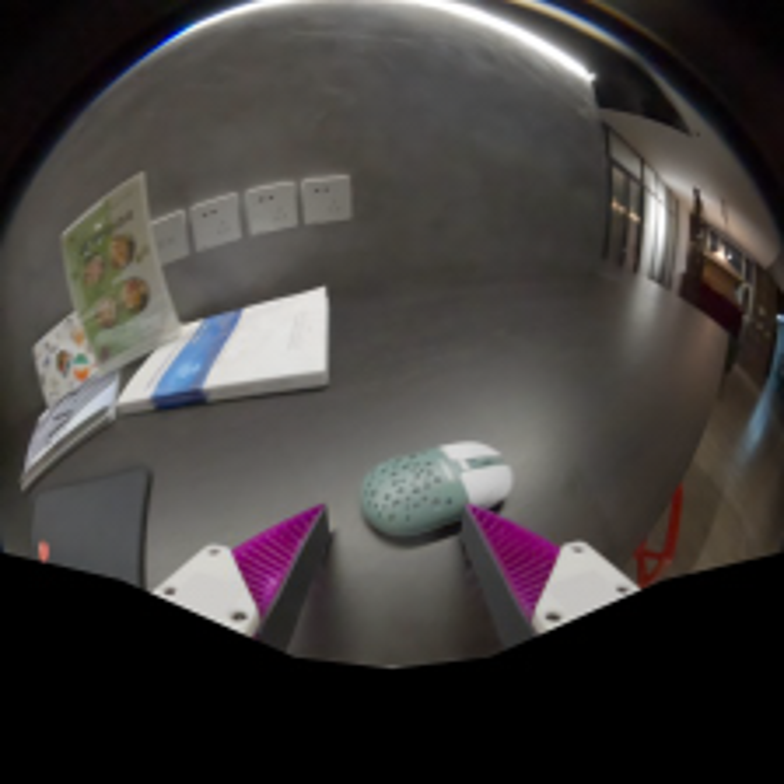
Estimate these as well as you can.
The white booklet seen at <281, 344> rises 38 mm from the table.
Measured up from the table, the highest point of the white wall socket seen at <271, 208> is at 235 mm.
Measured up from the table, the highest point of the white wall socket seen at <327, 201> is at 233 mm.
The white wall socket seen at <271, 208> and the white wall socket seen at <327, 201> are 101 mm apart.
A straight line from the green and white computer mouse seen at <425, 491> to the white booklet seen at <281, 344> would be 262 mm long.
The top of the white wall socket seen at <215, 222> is 230 mm above the table.
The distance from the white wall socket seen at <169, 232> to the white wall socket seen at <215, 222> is 90 mm.
